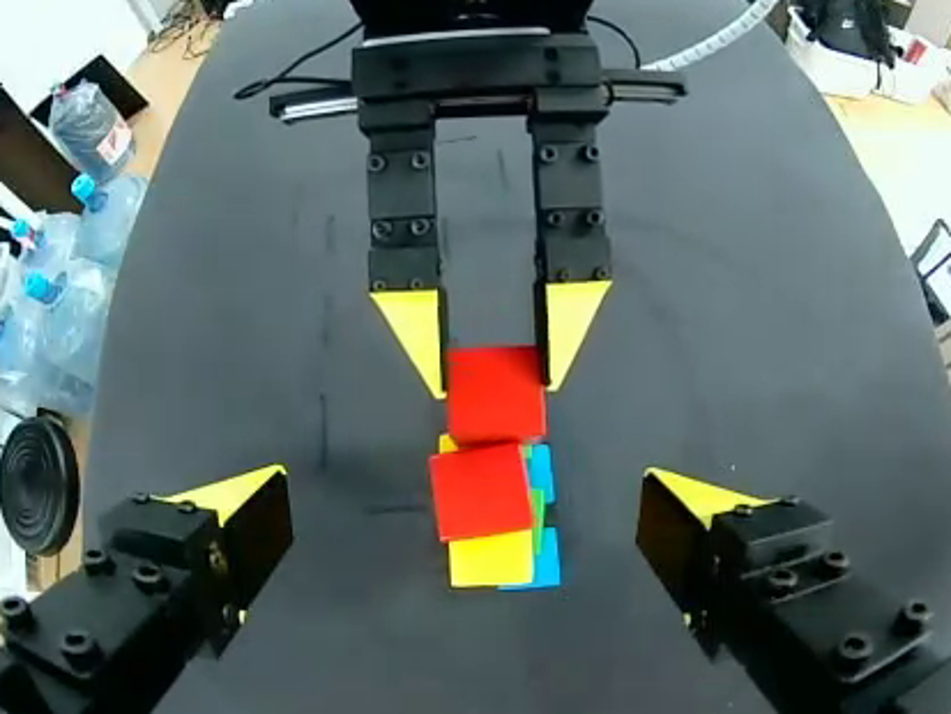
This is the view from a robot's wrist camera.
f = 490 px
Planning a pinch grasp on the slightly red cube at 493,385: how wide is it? 3.3 cm
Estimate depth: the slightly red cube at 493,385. 16.3 cm
